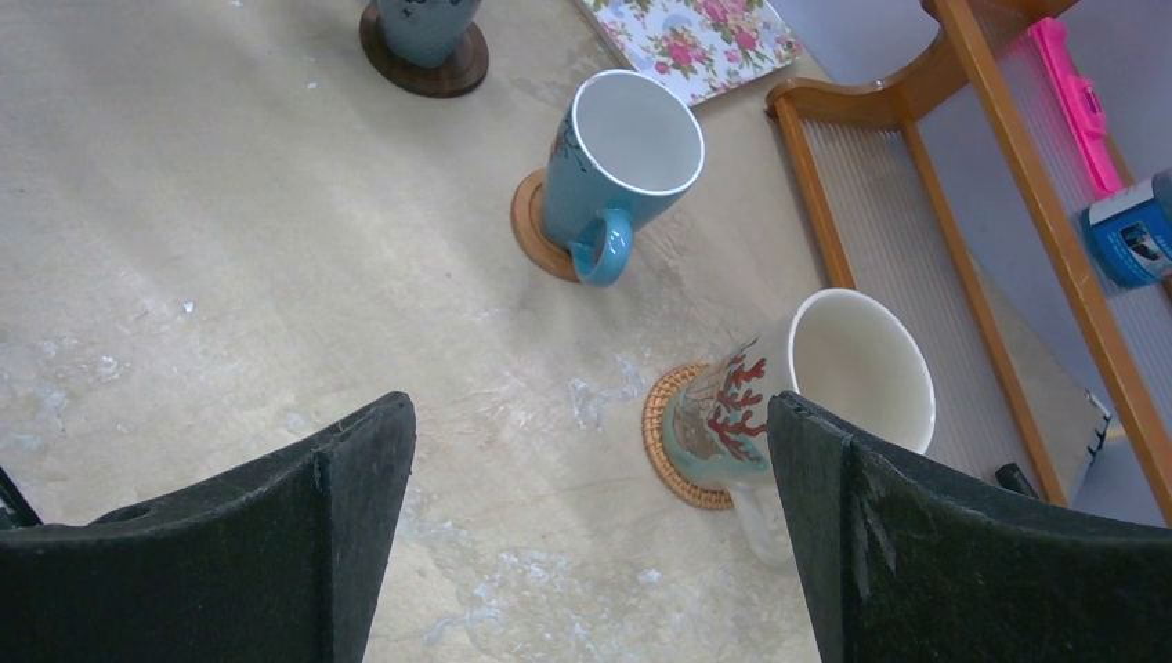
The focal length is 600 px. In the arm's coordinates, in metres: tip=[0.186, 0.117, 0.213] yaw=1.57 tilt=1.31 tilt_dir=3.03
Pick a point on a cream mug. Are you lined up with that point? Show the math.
Cream mug: pixel (829, 373)
Going straight down, the gripper lands at: (453, 506)
Offset right in the picture ~ 0.189 m
Offset up in the picture ~ 0.070 m
Picture right, in the arm's axes = (cos(yaw), sin(yaw)) = (cos(1.57), sin(1.57)) = (0.001, 1.000)
Picture up, in the arm's axes = (-sin(yaw), cos(yaw)) = (-1.000, 0.001)
Move = offset right * picture right + offset up * picture up = 0.189 * (0.001, 1.000) + 0.070 * (-1.000, 0.001) = (-0.070, 0.189) m
New position = tip + move = (0.186, 0.117) + (-0.070, 0.189) = (0.116, 0.306) m
Length of the move = sqrt((-0.070)**2 + 0.189**2) = 0.202 m
Lined up (within 0.02 m)? 0.202 >= 0.02, so no
